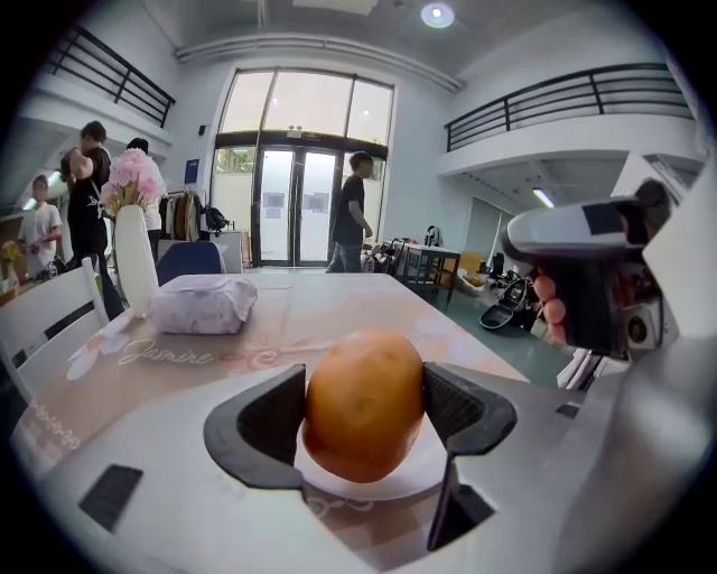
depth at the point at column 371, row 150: 2.80 metres
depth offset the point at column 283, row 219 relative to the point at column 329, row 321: 2.64 metres
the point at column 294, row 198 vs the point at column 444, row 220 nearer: the point at column 294, row 198
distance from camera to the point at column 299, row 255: 3.21 metres
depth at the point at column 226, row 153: 2.15 metres
